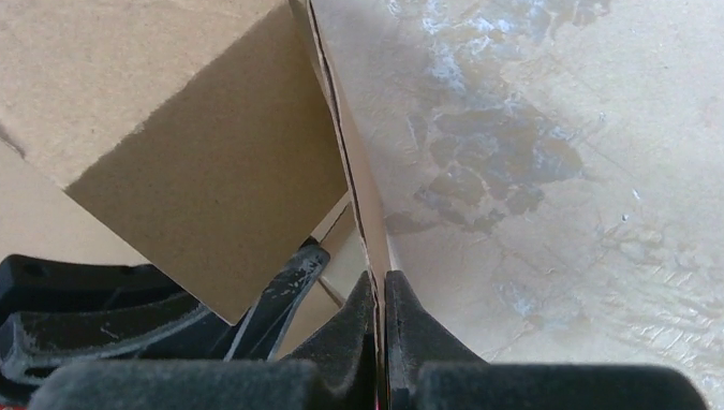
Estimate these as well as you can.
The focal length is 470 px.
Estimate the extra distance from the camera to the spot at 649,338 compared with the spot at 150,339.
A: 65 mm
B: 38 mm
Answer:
A
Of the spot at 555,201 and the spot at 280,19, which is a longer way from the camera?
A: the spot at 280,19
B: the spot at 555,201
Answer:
B
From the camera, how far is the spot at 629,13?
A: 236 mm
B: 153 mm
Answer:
A
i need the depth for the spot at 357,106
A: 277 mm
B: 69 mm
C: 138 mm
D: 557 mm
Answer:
A
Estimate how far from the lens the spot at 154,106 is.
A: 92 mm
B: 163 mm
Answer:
A
